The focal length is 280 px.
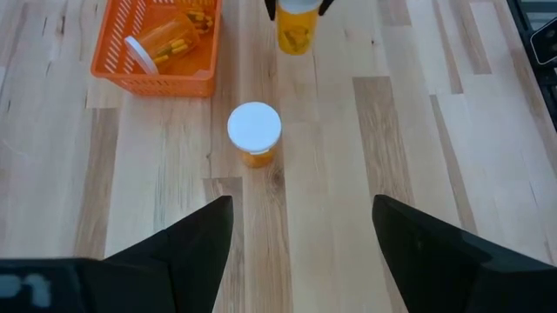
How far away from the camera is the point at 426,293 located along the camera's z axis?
0.239ft

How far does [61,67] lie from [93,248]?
210 millimetres

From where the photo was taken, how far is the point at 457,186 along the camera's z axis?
30.1 centimetres

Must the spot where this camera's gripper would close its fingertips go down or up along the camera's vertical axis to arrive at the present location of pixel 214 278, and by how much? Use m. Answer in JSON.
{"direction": "down", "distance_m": 0.018}

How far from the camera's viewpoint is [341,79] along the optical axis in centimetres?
33.3

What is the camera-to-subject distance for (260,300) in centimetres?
25.9

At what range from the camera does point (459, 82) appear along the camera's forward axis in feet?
1.117

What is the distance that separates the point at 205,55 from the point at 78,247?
24.0 centimetres

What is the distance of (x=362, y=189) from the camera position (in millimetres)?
295

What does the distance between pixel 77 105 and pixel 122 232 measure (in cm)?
15.2

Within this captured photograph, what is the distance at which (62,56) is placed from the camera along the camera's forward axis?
0.323 meters

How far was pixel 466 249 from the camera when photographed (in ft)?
0.207

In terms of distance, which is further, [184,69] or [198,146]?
[184,69]

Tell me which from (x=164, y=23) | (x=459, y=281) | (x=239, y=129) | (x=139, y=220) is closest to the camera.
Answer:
(x=459, y=281)

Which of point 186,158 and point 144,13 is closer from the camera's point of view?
point 186,158

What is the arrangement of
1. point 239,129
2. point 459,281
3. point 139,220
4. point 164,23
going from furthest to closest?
1. point 164,23
2. point 139,220
3. point 239,129
4. point 459,281

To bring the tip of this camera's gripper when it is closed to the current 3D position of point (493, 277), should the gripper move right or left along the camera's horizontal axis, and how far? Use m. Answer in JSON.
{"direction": "right", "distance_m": 0.030}

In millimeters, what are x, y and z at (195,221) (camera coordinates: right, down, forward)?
(-25, 18, 82)

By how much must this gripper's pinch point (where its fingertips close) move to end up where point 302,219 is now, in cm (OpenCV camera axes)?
(1.2, 4.2, 17.3)

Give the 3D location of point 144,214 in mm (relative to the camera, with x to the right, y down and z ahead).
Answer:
(-135, 55, 276)

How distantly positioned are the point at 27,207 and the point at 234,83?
0.241 meters

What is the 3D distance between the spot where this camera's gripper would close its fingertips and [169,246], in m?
0.056

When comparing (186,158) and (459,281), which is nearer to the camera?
(459,281)

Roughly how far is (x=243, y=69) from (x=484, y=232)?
0.315 metres

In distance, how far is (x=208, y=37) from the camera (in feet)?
1.106

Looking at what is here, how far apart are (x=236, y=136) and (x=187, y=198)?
0.311 ft

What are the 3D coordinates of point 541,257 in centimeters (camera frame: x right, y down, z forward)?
(26.5, 10.0, 28.3)
